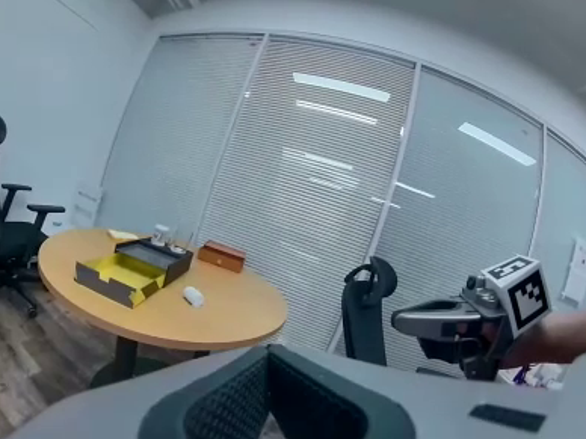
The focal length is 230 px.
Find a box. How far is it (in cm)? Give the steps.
Position in the image: (225, 257)
Edges: (201, 249), (244, 263)
Apparent span = sqrt((244 - 201)^2 + (263 - 249)^2) = 45 px
Physical span ≈ 23.2 cm
Distance = focal length * physical span / apparent span = 230 * 23.2 / 45 = 118.6 cm
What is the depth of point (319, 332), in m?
1.292
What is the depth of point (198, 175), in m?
1.528
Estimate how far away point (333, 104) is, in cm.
130.0
